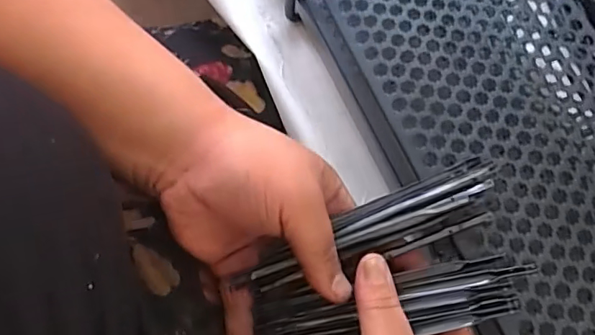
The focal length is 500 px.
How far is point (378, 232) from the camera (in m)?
0.264
